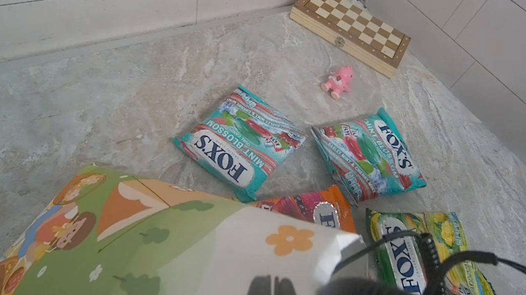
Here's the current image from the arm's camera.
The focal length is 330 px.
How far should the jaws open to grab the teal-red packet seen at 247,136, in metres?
0.117 metres.
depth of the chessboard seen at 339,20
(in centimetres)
70.0 centimetres.
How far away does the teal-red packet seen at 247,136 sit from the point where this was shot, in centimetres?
47.8 centimetres.
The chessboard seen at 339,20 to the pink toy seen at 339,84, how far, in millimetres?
171 millimetres.
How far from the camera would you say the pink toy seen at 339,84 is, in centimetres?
59.5 centimetres.
